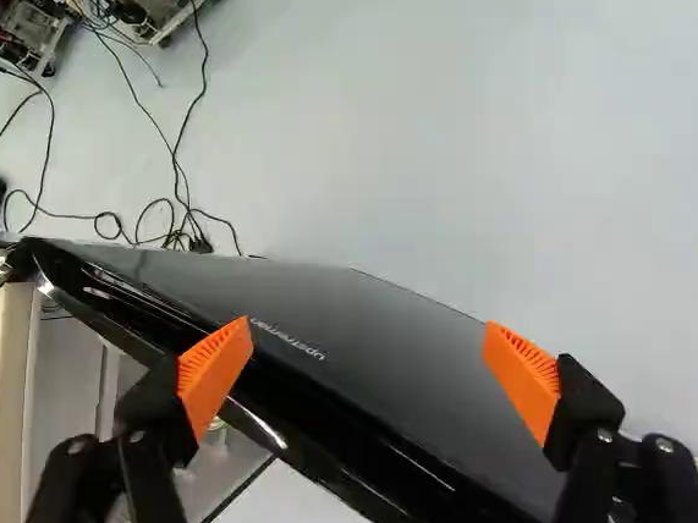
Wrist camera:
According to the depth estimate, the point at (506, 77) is 86.9 cm from the camera.
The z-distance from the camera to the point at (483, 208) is 87.1 cm.
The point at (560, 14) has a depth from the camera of 82.5 cm.
